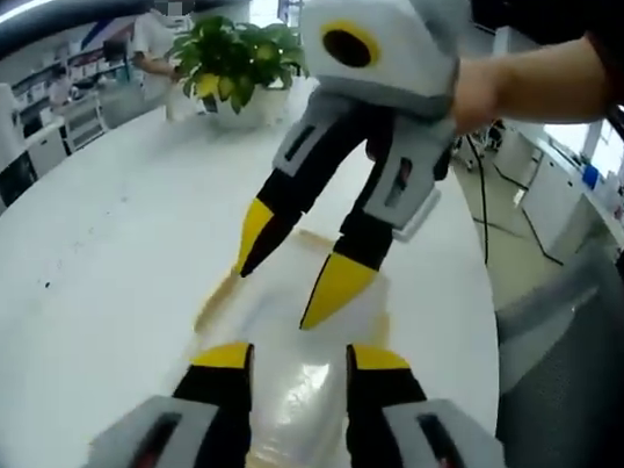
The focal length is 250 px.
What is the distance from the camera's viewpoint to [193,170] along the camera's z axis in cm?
42.0

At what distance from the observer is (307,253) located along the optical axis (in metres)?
0.292

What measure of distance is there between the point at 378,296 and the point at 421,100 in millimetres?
210

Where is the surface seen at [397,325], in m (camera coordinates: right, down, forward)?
(0.089, 0.094, 0.231)

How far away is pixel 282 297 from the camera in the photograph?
0.244 metres

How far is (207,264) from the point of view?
26.5cm

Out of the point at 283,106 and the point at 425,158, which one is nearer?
the point at 425,158

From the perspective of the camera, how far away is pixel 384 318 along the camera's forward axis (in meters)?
0.237

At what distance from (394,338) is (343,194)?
0.244 m

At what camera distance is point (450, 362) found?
19.8 cm

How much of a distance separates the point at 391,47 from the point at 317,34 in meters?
0.035

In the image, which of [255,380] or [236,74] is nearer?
[255,380]

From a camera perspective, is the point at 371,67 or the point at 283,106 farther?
the point at 283,106

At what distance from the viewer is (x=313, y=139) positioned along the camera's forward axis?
138mm

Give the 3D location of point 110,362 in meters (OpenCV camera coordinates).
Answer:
(-0.198, 0.130, 0.156)

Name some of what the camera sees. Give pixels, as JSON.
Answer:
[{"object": "white bench", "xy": [85, 281]}]

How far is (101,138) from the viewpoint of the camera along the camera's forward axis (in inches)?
23.82

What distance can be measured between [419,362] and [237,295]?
197 millimetres
